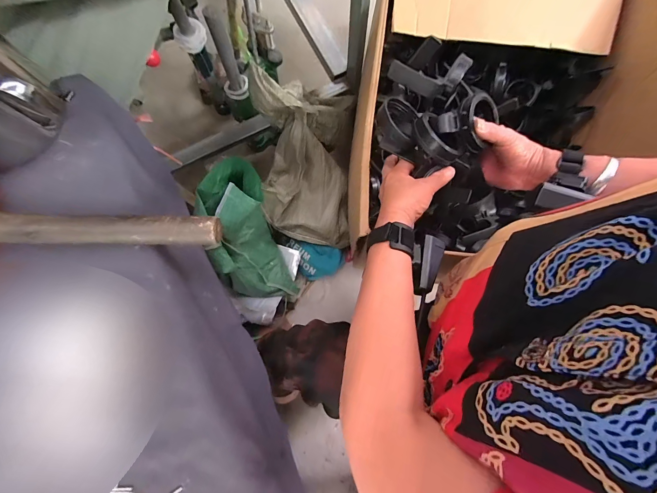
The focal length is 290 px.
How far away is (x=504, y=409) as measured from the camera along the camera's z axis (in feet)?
0.513

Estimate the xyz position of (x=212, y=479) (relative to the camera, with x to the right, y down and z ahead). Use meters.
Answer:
(-0.101, 0.204, 0.249)

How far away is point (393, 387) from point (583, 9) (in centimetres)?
98.0

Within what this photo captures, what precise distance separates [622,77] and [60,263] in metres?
0.968

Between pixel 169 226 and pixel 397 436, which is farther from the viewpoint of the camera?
pixel 169 226

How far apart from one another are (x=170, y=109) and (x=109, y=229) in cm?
81.3

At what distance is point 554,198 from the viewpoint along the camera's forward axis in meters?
0.333

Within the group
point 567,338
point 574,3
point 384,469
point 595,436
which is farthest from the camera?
point 574,3

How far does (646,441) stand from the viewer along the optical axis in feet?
0.353

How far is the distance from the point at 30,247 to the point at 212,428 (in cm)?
25.9

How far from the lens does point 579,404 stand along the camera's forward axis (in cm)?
12.8

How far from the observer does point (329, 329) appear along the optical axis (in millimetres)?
378

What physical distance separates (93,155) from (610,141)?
934mm

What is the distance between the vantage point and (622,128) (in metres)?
0.604

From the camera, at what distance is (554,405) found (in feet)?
0.445

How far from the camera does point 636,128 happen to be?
59.5cm

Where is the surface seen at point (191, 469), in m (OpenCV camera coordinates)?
(-0.122, 0.198, 0.253)

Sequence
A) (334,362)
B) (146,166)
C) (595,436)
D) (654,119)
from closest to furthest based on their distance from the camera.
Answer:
1. (595,436)
2. (334,362)
3. (146,166)
4. (654,119)

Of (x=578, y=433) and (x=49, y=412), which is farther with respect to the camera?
(x=49, y=412)

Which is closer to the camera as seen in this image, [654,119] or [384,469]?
[384,469]

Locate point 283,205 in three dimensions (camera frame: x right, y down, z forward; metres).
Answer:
(-0.099, -0.090, 0.621)

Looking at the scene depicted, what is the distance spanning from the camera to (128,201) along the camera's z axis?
0.945 feet

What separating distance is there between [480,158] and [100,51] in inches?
22.37
